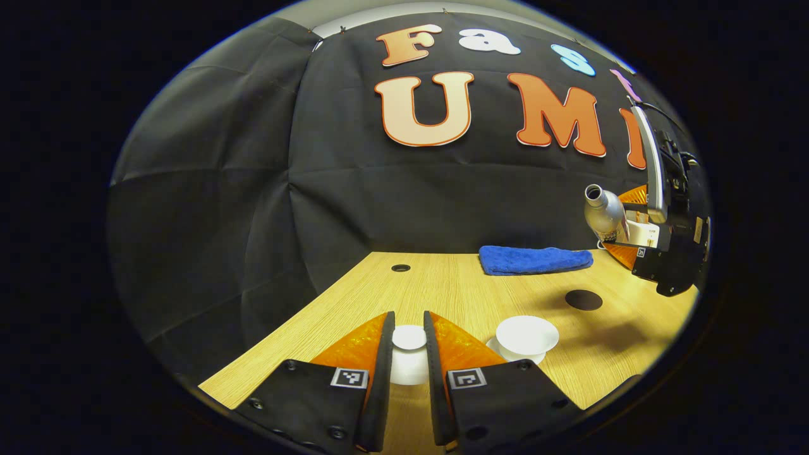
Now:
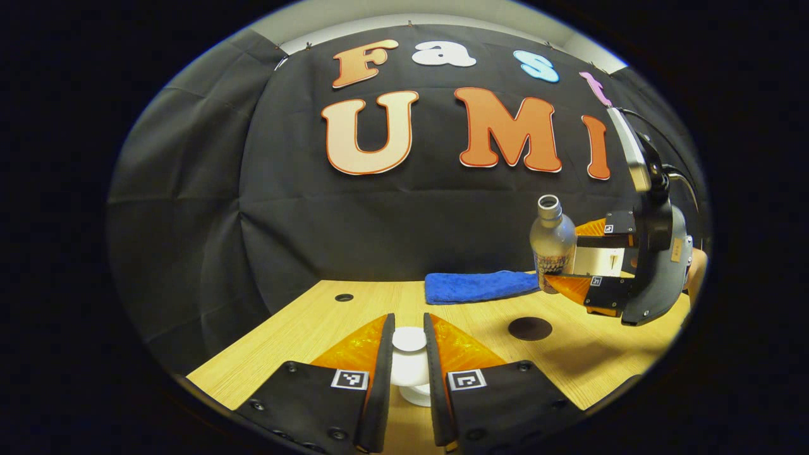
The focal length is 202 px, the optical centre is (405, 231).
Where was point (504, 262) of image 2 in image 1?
[556, 237]
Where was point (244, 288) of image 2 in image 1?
[291, 261]
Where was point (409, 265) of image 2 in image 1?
[467, 235]
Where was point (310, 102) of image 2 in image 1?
[359, 79]
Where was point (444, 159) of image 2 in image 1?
[502, 136]
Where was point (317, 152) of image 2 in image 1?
[371, 125]
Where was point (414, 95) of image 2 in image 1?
[470, 75]
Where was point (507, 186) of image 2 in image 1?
[559, 165]
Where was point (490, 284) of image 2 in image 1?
[543, 257]
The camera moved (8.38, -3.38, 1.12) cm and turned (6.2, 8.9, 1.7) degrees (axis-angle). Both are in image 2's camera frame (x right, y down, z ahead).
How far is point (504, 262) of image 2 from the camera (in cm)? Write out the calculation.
In image 1: (556, 237)
Lens distortion: too large to triangulate
Depth by eye ≈ 61.1 cm
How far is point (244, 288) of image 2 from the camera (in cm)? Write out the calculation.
In image 1: (291, 261)
Lens distortion: too large to triangulate
Depth by eye ≈ 49.7 cm
